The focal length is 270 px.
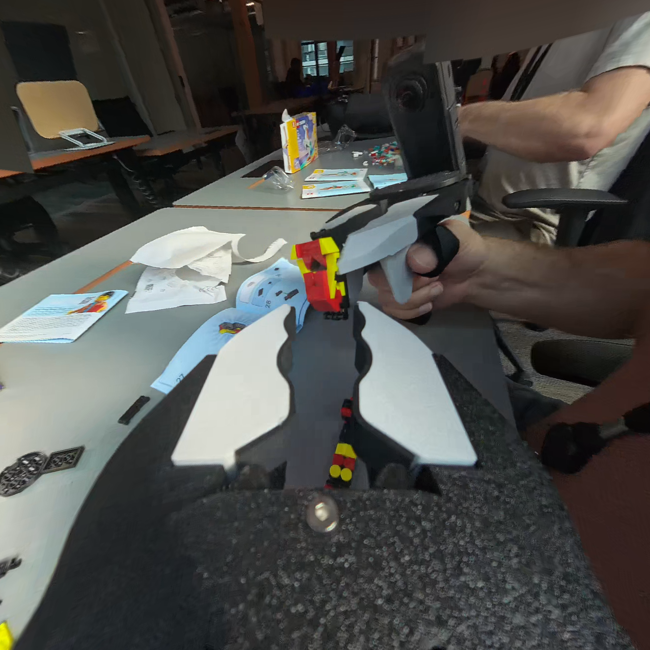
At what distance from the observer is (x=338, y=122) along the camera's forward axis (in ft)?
4.122

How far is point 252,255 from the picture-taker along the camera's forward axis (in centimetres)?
48.1

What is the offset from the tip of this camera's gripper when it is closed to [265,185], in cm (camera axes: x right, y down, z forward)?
(-18.1, -41.4, 68.4)

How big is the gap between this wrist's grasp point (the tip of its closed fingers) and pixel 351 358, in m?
0.153

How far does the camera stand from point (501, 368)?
26.3 cm

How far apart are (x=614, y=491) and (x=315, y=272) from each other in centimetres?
23.7

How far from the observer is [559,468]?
0.202 m

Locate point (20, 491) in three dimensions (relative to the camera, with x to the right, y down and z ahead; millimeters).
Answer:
(-230, 126, 206)

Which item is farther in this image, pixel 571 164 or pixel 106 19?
pixel 106 19

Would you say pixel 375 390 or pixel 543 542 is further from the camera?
pixel 375 390

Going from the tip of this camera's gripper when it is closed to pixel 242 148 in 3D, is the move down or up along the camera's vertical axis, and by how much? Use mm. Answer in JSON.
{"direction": "up", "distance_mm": 1941}

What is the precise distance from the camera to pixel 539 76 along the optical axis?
64.1 cm

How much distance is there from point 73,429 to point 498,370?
0.395m

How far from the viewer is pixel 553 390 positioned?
102.9 cm

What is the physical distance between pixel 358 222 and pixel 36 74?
2.223 meters

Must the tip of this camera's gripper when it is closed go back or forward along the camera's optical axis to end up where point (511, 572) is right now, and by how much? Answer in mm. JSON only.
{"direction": "back", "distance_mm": 101}

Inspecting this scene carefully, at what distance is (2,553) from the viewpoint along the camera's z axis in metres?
0.179

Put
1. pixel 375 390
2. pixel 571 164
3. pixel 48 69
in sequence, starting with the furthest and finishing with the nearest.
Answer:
pixel 48 69 > pixel 571 164 > pixel 375 390

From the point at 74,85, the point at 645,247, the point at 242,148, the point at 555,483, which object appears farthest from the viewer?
the point at 242,148

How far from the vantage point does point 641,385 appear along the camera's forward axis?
7.25 inches

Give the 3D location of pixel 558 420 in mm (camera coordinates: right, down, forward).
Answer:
(203, 83, 238)

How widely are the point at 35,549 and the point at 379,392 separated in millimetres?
263

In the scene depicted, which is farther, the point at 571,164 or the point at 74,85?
the point at 74,85

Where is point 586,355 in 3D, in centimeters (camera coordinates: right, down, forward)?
(37.3, 4.3, 38.9)

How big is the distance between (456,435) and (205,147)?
10.463 feet

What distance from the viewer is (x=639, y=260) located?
0.842ft

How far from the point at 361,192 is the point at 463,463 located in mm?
733
